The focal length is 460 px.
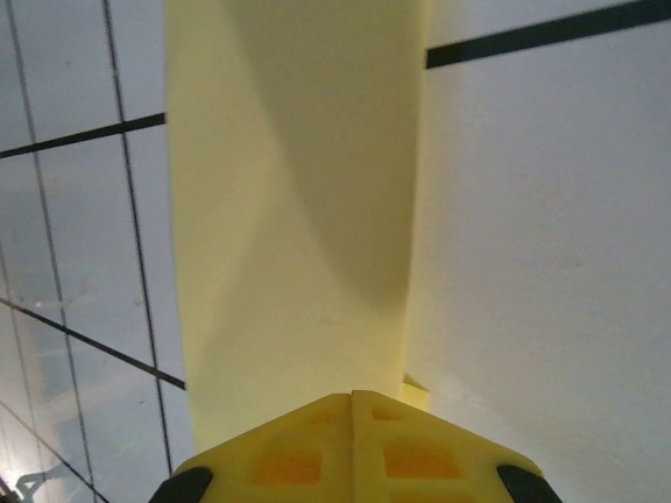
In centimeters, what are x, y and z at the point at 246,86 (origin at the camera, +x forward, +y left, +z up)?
(12.6, 2.5, 4.5)

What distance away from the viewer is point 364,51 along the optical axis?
0.10 metres

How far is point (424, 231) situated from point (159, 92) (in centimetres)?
10.9

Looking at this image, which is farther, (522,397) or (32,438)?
(32,438)

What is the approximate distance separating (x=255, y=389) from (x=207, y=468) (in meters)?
0.09

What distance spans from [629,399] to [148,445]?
0.20 meters

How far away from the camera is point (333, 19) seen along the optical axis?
10.4 centimetres

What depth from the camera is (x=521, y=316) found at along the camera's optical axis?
0.09 m

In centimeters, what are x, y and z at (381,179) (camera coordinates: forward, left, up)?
(10.3, -1.0, 1.6)

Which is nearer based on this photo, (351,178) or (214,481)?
(214,481)

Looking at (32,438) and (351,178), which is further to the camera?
(32,438)

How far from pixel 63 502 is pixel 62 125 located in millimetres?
268

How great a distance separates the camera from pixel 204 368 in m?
0.17

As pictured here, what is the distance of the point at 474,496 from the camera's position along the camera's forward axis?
5.7 cm

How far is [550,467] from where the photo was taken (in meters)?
0.09

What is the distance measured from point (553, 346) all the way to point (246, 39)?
106mm

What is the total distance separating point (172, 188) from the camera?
160 mm

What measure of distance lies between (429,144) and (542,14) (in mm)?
30

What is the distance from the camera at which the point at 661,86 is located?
0.223 ft

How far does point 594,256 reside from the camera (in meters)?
0.08

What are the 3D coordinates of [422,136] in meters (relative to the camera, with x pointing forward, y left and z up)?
(0.095, -0.018, 0.024)

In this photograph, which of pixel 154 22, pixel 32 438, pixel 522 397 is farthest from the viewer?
pixel 32 438

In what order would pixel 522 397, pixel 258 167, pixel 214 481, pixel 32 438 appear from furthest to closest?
1. pixel 32 438
2. pixel 258 167
3. pixel 522 397
4. pixel 214 481
